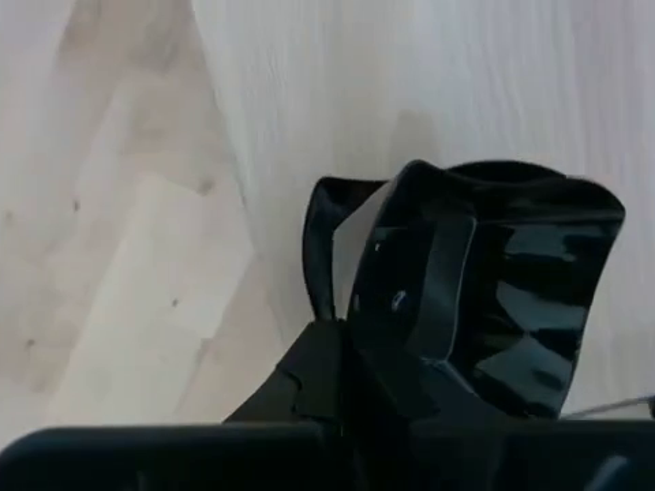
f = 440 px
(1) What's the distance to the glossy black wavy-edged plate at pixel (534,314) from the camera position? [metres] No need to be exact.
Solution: 0.14
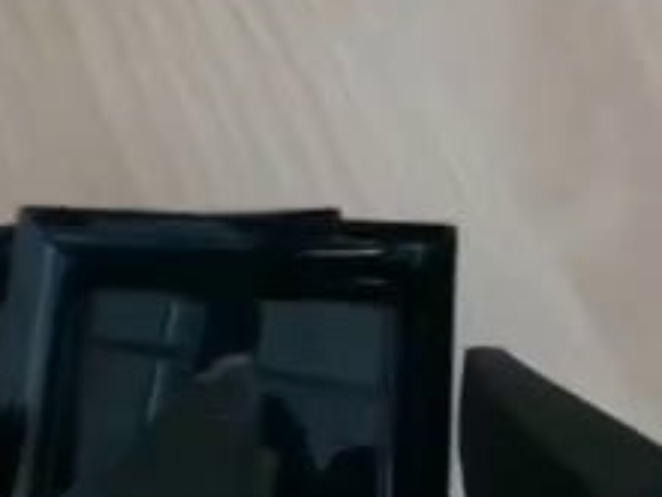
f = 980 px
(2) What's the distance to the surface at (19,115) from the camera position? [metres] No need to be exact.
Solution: 0.16
